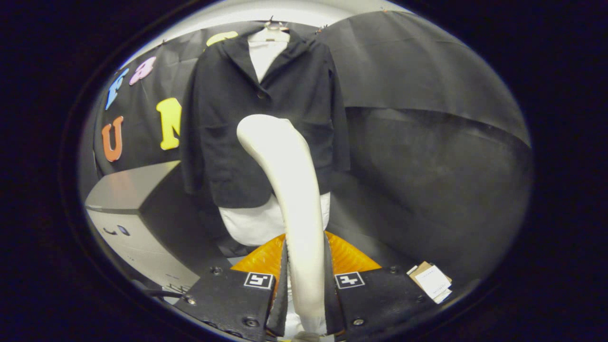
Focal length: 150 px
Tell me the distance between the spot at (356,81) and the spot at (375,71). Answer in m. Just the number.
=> 0.105
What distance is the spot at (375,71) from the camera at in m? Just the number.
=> 0.397
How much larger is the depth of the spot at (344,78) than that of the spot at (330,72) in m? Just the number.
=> 0.183
